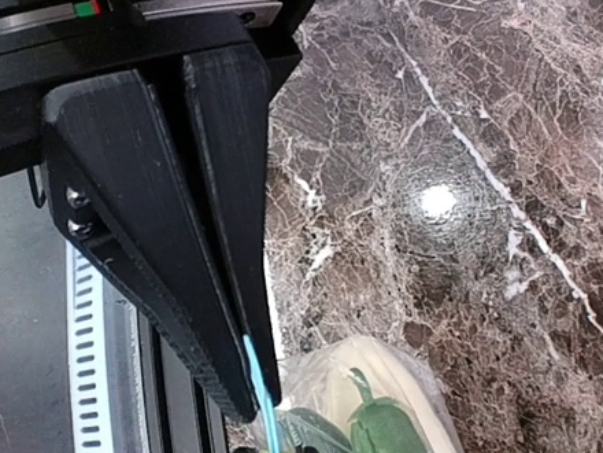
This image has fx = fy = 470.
[request] At what distance from the camera does the spot at pixel (52, 286) appear? Answer in cm.
[reply] Approximately 35.4 centimetres
[request] Report the depth value at the spot at pixel (285, 175). Answer in cm.
[reply] Approximately 33.4 centimetres
[request] How far away from the viewer does the spot at pixel (591, 202) sit? Answer in cm.
[reply] Approximately 26.5 centimetres
[request] Distance of the spot at pixel (126, 452) from the lens? Answer in cm.
[reply] Approximately 28.4 centimetres
[request] If you measured straight from the spot at pixel (52, 286) to the spot at pixel (50, 225) with a ruler, what would you get? Answer in cm.
[reply] Approximately 6.0 centimetres
[request] So how far away from us is the spot at pixel (244, 113) in this picture? Answer in cm.
[reply] Approximately 9.4 centimetres
[request] Check whether the distance from the camera to the spot at pixel (50, 225) exceeds 53 centimetres. Write 1 for yes and 0 for no.
[reply] 0
[request] depth from camera for the spot at pixel (531, 212)
Answer in cm.
[reply] Approximately 27.5 centimetres
